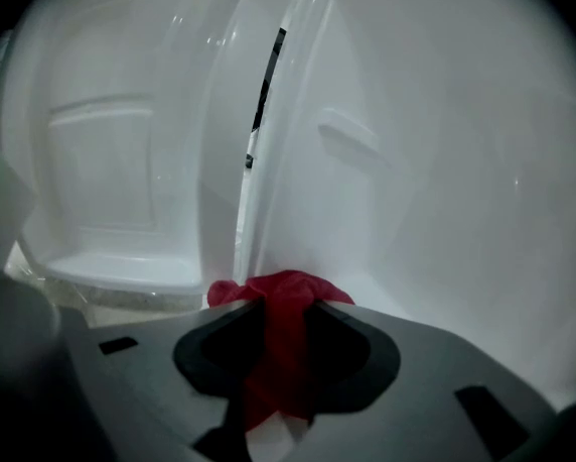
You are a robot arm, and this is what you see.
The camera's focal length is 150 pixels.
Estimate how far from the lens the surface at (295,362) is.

Approximately 3.2 inches.

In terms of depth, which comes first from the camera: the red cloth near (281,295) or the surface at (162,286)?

The red cloth near (281,295), I think.

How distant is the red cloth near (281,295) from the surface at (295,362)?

About 1.9 inches.

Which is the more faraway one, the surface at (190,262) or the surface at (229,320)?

the surface at (190,262)

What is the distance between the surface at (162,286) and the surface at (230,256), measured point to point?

About 3.0 inches, straight-line.

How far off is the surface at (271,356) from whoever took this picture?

I'd say 3.3 inches.

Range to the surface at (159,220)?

4.7 inches.

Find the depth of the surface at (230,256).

5.1 inches or so.

